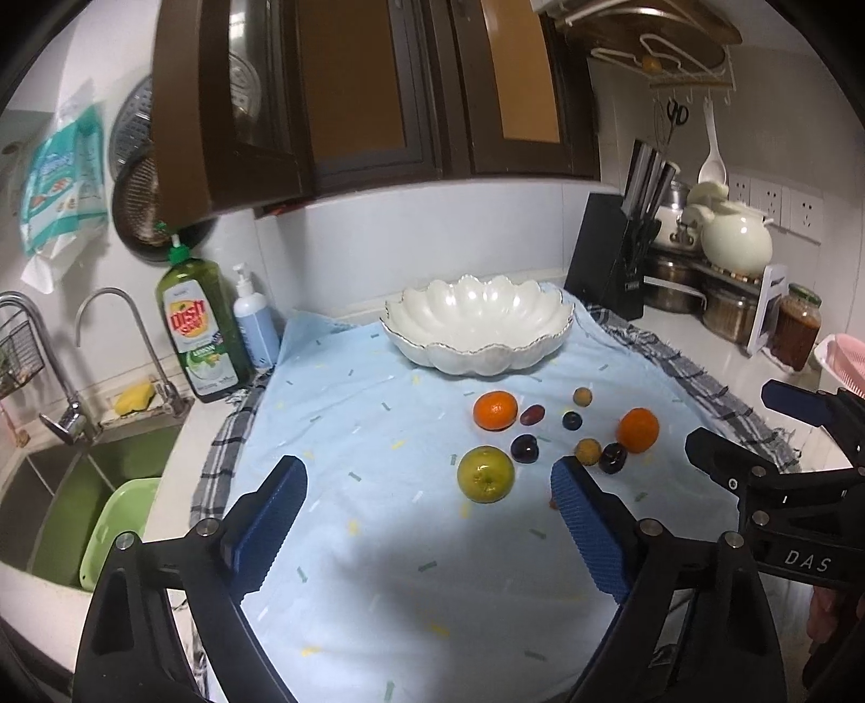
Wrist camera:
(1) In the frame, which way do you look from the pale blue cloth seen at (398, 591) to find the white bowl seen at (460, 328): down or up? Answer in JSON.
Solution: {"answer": "up"}
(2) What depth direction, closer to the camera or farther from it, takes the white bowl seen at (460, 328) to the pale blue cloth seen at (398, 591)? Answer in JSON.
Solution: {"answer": "closer"}
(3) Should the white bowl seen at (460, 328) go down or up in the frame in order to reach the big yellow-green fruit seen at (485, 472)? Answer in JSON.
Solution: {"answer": "down"}
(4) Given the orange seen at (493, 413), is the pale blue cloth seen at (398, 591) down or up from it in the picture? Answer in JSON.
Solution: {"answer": "down"}
